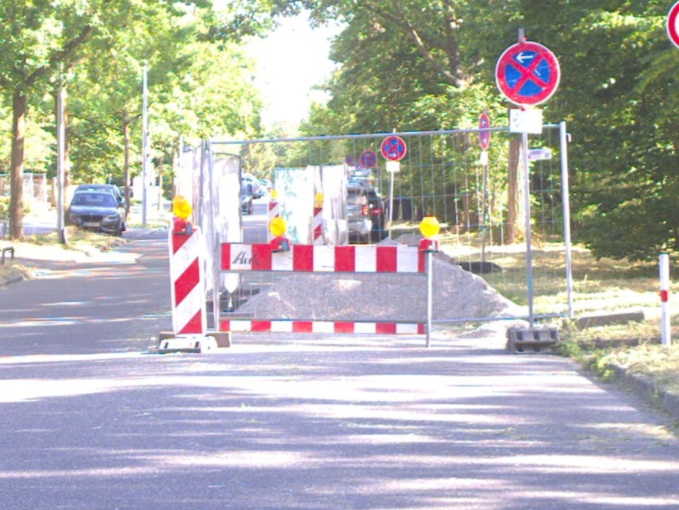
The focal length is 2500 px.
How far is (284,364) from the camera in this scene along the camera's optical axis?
21.7 meters

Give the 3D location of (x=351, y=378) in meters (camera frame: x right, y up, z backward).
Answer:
(0.09, -0.98, -19.98)

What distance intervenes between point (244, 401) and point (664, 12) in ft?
47.2

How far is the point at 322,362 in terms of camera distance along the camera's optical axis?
22158mm

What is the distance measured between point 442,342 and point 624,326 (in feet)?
6.69

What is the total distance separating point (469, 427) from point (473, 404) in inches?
64.2

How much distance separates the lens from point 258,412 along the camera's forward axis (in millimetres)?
17161

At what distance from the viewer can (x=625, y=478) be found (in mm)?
13372

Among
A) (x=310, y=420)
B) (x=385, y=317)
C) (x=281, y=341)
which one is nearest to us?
(x=310, y=420)

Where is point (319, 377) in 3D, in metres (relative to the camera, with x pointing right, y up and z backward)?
(-0.16, -0.99, -20.25)

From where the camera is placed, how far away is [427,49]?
76743 millimetres

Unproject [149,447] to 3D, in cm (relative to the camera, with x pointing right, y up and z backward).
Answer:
(-113, -114, -1487)

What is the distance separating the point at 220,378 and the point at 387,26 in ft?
176

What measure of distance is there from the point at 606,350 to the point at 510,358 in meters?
0.95

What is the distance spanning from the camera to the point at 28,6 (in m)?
50.4

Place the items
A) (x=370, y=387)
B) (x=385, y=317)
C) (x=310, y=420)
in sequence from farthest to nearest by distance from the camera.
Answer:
1. (x=385, y=317)
2. (x=370, y=387)
3. (x=310, y=420)

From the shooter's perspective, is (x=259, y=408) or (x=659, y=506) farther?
(x=259, y=408)

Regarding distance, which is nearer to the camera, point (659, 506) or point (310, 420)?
point (659, 506)

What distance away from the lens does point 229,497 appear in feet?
40.4

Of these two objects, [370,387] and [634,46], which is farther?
[634,46]

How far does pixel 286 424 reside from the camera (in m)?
16.2

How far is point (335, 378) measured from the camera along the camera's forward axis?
19.9 meters

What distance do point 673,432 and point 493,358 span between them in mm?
6838
